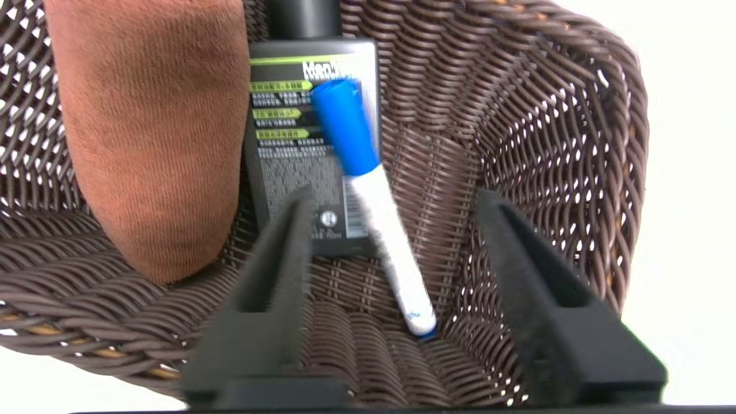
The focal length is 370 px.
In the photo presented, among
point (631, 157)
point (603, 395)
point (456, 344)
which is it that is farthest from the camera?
point (456, 344)

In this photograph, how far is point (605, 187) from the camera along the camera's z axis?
15.7cm

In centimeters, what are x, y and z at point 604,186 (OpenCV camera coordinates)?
(10.1, -1.0, 15.7)

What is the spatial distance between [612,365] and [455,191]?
0.177 meters

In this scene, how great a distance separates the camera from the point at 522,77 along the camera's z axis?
0.198 m

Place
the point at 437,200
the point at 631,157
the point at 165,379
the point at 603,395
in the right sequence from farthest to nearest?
1. the point at 437,200
2. the point at 631,157
3. the point at 165,379
4. the point at 603,395

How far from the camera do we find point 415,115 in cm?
24.0

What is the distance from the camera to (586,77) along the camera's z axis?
6.89 inches

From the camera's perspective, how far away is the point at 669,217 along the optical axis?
0.907 ft

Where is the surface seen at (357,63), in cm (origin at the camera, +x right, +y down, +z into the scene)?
(-0.4, -6.0, 15.2)

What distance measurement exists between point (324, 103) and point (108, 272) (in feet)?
0.392

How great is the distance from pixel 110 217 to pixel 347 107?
9.9 centimetres

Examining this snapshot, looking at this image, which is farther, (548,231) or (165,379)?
(548,231)

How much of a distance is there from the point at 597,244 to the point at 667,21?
0.842ft

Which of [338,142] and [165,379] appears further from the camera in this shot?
[338,142]

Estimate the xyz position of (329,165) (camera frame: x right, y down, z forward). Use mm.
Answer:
(-17, -20, 169)

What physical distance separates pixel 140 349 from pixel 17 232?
0.315 feet

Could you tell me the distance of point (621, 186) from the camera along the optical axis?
0.500 ft

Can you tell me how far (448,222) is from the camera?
238 mm

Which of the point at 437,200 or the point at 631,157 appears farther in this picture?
the point at 437,200

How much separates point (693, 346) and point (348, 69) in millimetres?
295

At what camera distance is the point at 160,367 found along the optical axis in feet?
0.394

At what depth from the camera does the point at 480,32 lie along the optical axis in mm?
181
